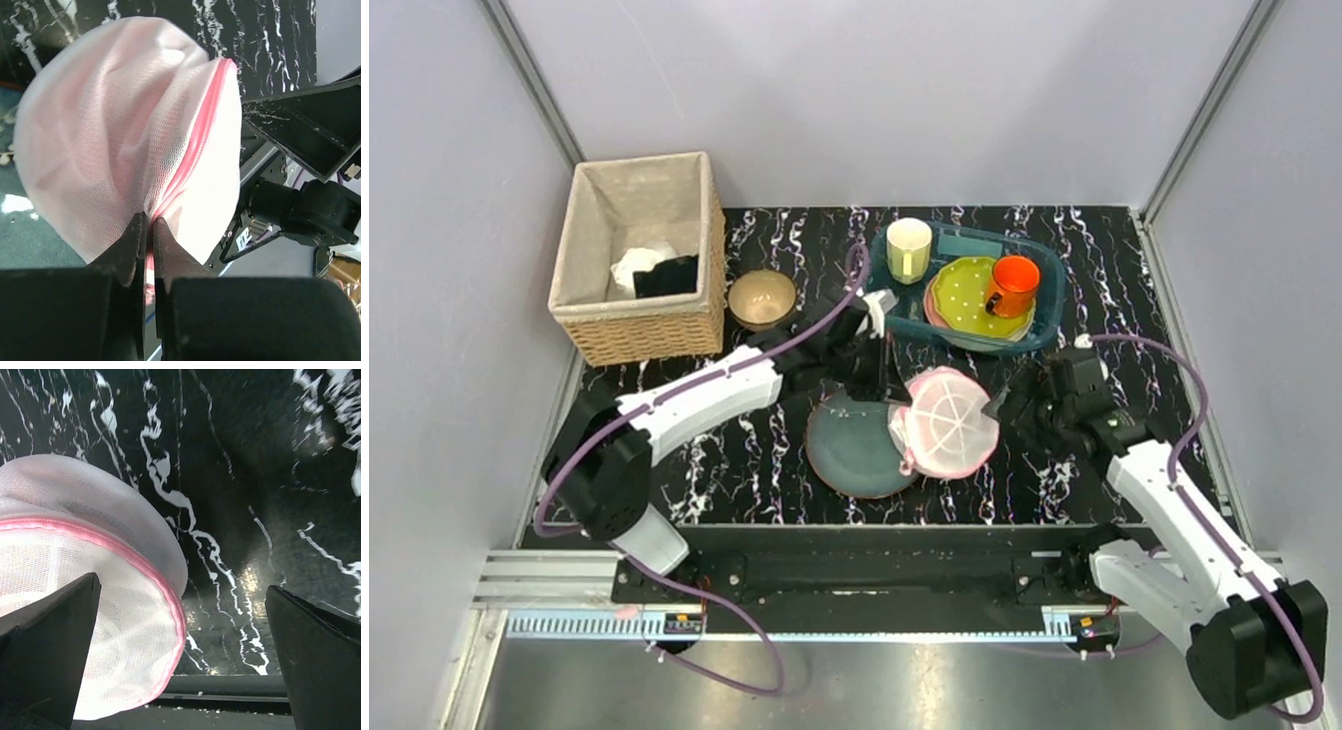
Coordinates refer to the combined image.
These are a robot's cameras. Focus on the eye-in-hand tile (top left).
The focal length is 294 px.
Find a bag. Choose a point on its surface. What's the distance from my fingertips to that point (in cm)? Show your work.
Where the fingertips would meet: at (152, 221), depth ≈ 14.9 cm
Bag: at (117, 128), depth ≈ 14.6 cm
Forward = object depth - fingertip depth = 14.6 - 14.9 = -0.3 cm
Right of the fingertips ≈ -1.7 cm
Down from the fingertips ≈ -4.7 cm
Distance = √(forward² + right² + down²) = √((-0.3)² + (-1.7)² + (-4.7)²) = 5.0 cm
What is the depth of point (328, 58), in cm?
55.3
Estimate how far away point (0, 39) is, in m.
0.205
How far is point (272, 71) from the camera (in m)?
0.440
